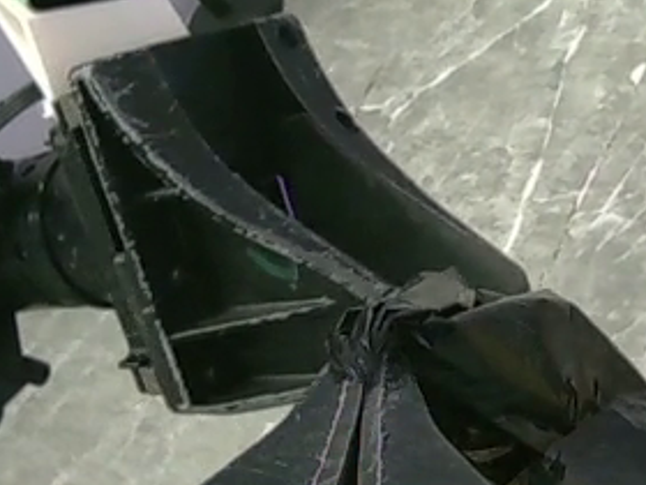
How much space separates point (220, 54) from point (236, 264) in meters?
0.07

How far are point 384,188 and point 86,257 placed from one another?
0.304 ft

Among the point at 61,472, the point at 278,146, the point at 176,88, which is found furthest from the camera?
the point at 61,472

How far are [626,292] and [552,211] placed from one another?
8.1cm

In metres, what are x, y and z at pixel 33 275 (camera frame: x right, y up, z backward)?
(-0.094, -0.011, -0.303)

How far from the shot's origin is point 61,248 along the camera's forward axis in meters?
0.29

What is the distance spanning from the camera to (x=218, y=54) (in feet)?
0.91

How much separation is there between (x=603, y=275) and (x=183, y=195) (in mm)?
375

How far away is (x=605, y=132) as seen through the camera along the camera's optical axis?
1.943 ft

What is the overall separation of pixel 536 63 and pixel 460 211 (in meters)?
0.12

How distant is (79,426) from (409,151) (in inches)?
13.88

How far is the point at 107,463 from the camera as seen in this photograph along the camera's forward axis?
724mm

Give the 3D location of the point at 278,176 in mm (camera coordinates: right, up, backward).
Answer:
(-13, 20, -282)

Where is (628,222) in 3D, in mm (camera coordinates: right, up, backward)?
(191, 12, -553)

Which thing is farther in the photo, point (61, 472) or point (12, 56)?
point (12, 56)

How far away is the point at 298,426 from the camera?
106mm

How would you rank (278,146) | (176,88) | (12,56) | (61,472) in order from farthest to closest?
(12,56) > (61,472) > (278,146) > (176,88)

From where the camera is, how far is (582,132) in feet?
1.98

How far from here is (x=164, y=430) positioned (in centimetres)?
70.2

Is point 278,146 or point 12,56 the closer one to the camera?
point 278,146

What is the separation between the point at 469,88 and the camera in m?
0.68

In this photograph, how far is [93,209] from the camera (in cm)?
25.0
